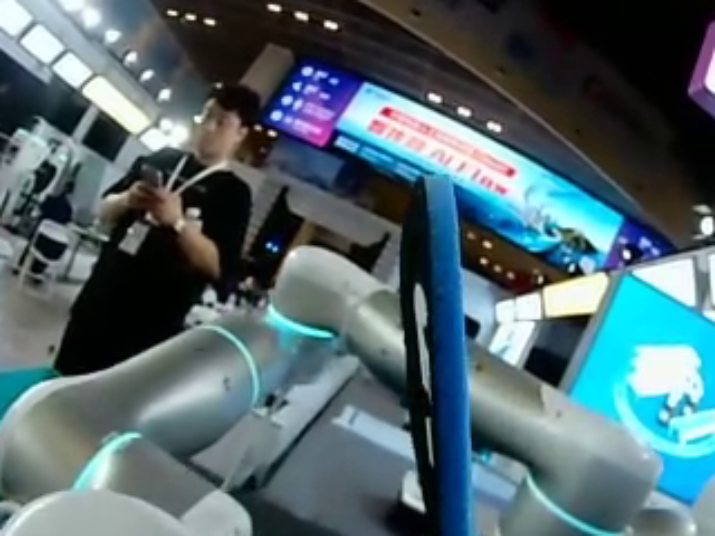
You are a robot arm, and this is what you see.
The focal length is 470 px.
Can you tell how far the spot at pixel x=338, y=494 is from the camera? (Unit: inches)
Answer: 123.9 inches
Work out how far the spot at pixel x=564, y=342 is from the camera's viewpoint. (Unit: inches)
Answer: 230.1 inches
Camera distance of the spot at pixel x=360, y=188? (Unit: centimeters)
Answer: 744.1 centimeters
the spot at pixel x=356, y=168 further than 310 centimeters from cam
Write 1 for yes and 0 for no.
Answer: 1
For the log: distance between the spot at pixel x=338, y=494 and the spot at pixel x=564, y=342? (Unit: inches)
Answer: 159.2 inches
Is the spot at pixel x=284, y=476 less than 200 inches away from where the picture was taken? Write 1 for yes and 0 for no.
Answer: 1
